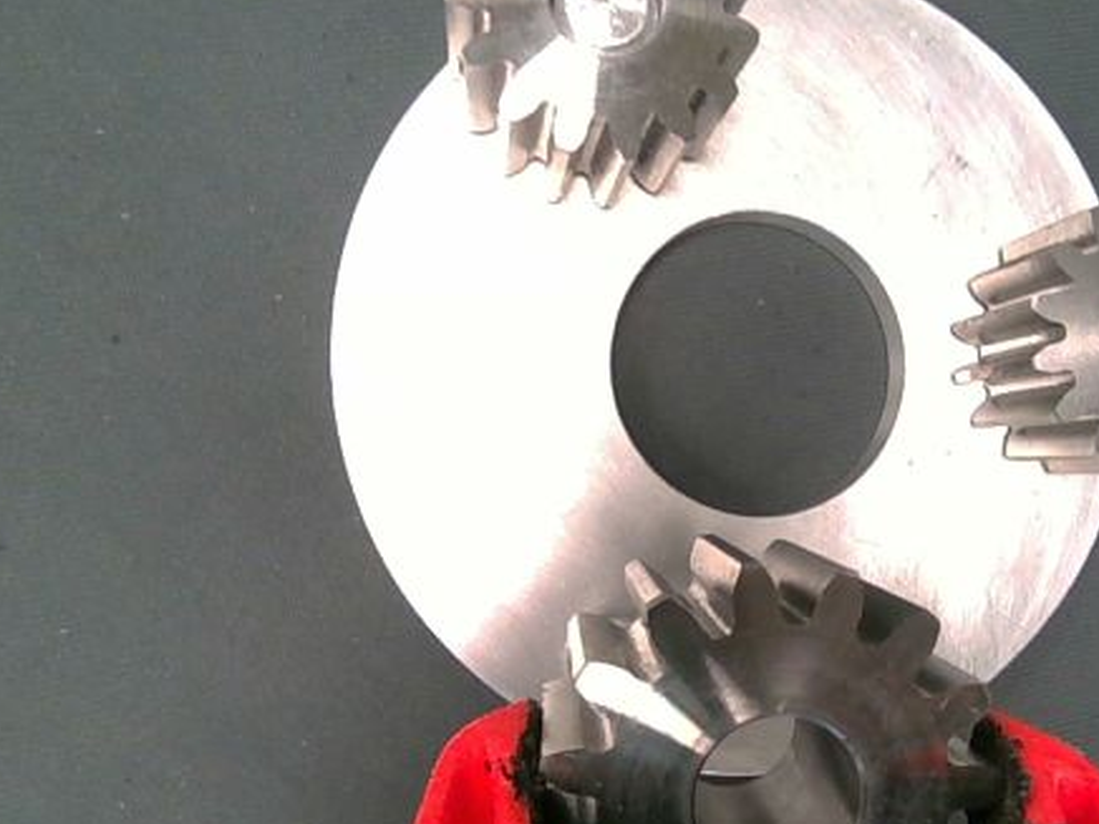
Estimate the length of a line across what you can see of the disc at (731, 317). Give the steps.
Actual span: about 10.1 cm
Edges: (334, 335), (971, 307)
Span in the image = sqrt((971 - 334)^2 + (335 - 307)^2) = 638 px
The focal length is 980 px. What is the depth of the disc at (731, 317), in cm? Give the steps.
Depth = focal length * actual span / span in the image = 980 * 10.1 / 638 = 15.5 cm
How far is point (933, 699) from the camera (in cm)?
8.9
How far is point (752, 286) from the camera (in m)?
0.161
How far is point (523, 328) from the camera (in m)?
0.148
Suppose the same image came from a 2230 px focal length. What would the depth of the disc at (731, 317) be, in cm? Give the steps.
Depth = focal length * actual span / span in the image = 2230 * 10.1 / 638 = 35.3 cm
